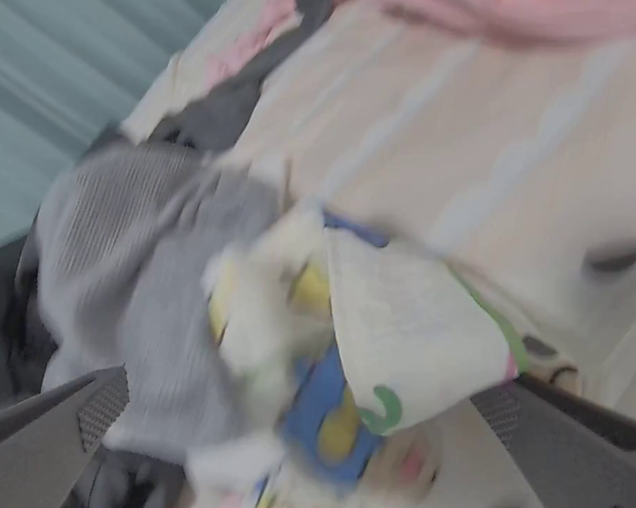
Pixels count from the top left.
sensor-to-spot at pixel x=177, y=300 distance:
152 millimetres
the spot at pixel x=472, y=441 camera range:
98 millimetres
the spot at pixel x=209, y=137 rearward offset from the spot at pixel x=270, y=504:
190 millimetres
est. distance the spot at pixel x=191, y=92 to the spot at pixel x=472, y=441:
523 millimetres
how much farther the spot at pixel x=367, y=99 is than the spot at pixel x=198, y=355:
86 millimetres
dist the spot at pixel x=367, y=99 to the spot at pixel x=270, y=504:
213 millimetres
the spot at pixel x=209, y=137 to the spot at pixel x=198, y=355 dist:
238 millimetres
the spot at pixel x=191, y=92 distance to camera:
471 millimetres
